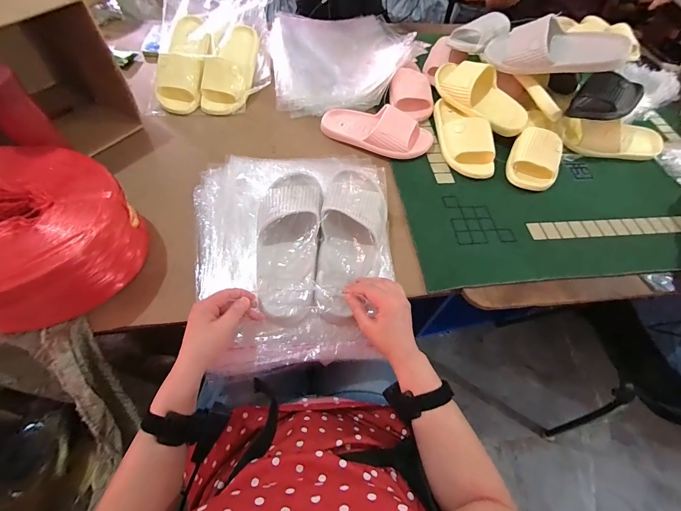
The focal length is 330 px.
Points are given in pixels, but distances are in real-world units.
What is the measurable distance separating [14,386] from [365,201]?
26.39 inches

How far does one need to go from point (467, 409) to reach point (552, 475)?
319 millimetres

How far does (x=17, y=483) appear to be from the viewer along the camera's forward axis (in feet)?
2.304

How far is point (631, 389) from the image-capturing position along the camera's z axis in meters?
0.813

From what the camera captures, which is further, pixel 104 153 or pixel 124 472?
pixel 104 153

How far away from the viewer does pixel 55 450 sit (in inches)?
28.37

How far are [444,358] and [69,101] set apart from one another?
1.407 m

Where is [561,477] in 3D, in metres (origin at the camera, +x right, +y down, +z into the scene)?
(0.738, 0.741, 1.087)

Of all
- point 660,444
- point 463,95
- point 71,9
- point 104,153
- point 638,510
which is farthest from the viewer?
point 660,444

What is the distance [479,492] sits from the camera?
40.0 centimetres

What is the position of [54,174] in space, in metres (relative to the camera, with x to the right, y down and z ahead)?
(-0.425, -0.120, 0.484)

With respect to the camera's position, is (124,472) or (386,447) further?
(386,447)

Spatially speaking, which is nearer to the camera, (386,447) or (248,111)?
(386,447)

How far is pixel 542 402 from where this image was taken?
123.8cm

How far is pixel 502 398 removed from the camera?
4.052 ft

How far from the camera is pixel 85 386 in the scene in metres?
0.466

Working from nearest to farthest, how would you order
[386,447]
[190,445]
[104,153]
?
[190,445] → [386,447] → [104,153]

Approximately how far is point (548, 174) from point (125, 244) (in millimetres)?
831

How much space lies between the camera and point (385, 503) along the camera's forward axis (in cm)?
29.3

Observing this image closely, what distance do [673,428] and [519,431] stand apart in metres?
0.606

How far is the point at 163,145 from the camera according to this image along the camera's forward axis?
716 mm

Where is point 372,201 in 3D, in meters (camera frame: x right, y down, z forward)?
(0.057, -0.097, 0.589)

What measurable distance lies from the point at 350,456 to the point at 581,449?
3.821 feet
